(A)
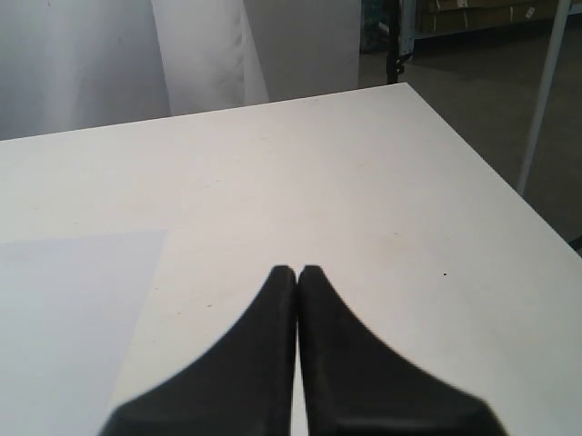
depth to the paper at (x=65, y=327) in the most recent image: 342 millimeters
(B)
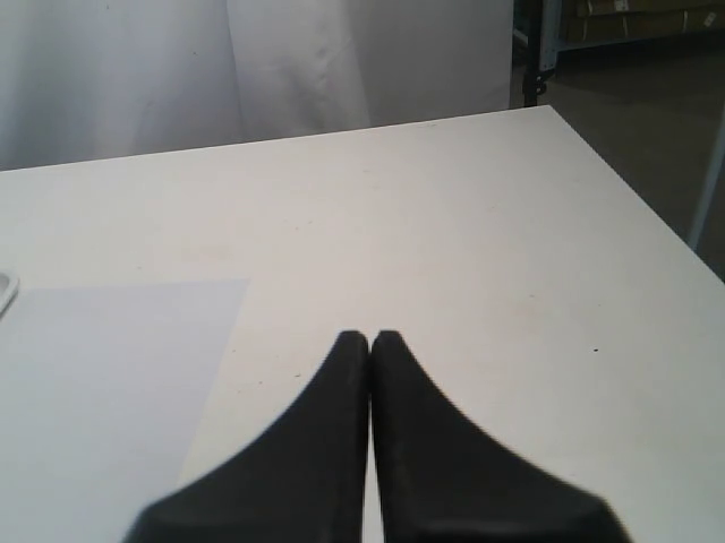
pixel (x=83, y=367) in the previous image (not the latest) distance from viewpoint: 312 millimeters
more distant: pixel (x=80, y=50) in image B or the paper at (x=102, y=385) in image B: pixel (x=80, y=50) in image B
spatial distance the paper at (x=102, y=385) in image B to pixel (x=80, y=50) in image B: 588 millimeters
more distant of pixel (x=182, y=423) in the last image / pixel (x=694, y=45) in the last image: pixel (x=694, y=45) in the last image
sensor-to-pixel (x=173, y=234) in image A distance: 426 millimeters
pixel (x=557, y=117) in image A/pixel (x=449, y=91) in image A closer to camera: pixel (x=557, y=117) in image A
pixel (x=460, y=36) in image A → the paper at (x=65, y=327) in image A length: 3315 millimeters
